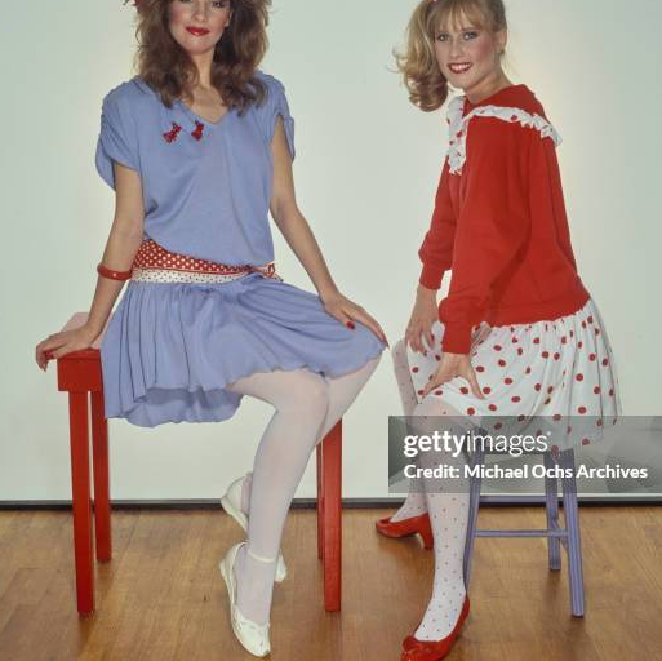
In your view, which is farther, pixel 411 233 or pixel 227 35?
pixel 411 233

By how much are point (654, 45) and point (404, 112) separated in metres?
0.73

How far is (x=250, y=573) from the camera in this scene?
299 cm

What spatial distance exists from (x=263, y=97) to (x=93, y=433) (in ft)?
3.04

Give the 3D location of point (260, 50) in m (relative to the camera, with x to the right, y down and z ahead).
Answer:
(-0.16, -0.62, 3.13)

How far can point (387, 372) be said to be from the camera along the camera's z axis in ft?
13.8

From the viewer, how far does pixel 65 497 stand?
3937mm

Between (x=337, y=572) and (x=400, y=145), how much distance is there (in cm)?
139

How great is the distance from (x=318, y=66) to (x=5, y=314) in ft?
3.74

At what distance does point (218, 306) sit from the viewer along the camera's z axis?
118 inches

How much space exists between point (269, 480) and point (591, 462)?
57.6 inches

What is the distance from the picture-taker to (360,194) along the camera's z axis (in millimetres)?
4042

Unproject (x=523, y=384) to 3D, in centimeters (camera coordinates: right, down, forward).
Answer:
(41, 11, 299)

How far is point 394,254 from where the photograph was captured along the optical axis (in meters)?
4.07

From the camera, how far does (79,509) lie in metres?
3.08

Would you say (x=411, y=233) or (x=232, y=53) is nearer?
(x=232, y=53)

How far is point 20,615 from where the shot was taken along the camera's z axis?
3.15m

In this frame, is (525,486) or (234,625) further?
(525,486)

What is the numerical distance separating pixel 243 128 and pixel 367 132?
3.32 feet

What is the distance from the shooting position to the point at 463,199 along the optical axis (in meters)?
2.99

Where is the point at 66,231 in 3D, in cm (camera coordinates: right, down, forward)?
(-75, -28, 401)
